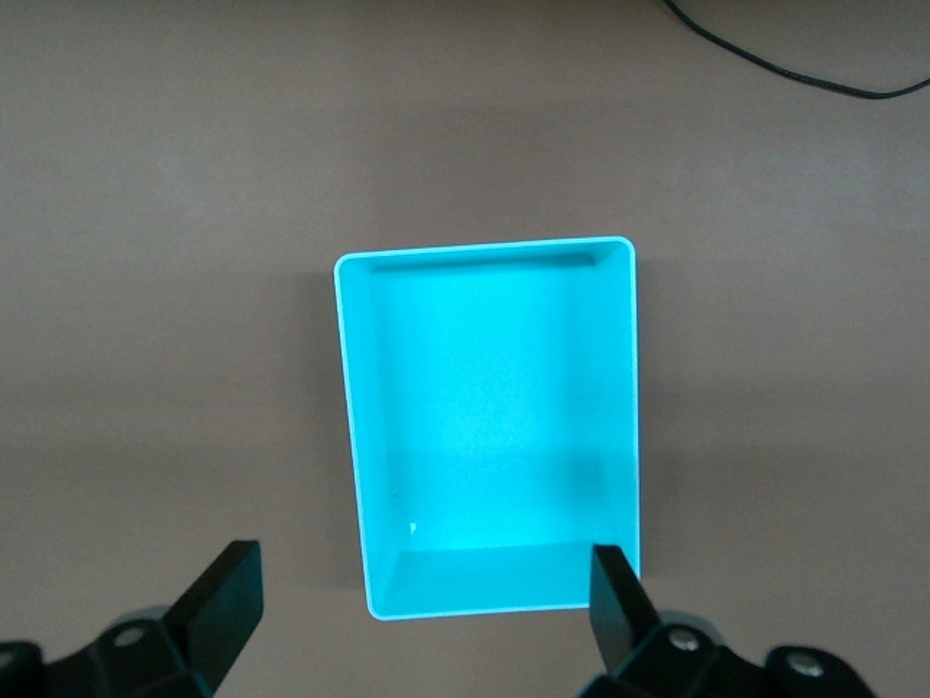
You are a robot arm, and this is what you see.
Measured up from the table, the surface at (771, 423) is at 0.0 in.
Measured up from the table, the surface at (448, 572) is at 1.9 in.
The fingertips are 15.8 in off the table.
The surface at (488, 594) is 3.3 in above the table.
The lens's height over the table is 21.9 in.
